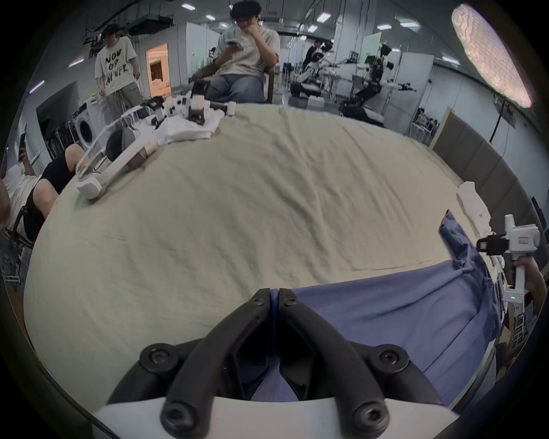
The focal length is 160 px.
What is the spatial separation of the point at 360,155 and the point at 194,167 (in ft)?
1.436

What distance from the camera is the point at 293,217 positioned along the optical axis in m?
0.244

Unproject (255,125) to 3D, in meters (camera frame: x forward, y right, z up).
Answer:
(0.465, -0.062, 0.307)

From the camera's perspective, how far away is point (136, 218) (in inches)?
8.49

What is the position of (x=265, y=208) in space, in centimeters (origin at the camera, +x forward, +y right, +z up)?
(25.0, -1.5, 1.8)

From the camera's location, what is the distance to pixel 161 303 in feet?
0.486

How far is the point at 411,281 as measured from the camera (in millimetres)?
161

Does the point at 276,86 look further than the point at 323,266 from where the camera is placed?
Yes

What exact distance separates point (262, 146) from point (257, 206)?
200 mm

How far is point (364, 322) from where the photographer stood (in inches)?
5.61

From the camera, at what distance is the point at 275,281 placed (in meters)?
0.183

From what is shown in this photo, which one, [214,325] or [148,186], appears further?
[148,186]

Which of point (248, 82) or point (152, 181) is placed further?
point (248, 82)

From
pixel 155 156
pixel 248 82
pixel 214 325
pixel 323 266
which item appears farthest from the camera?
pixel 248 82

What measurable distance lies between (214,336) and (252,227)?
0.575 feet

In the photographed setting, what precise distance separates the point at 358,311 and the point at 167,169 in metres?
0.425

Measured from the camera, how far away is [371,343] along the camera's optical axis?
12.7 cm

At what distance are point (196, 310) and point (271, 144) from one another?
0.381 meters

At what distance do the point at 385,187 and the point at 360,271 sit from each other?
0.243m

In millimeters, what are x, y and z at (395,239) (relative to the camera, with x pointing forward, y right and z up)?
(235, 215, -36)

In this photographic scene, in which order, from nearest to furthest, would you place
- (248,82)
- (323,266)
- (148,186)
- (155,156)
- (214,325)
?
(214,325) → (323,266) → (148,186) → (155,156) → (248,82)

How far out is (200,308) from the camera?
0.505 feet

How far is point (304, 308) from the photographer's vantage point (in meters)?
0.080
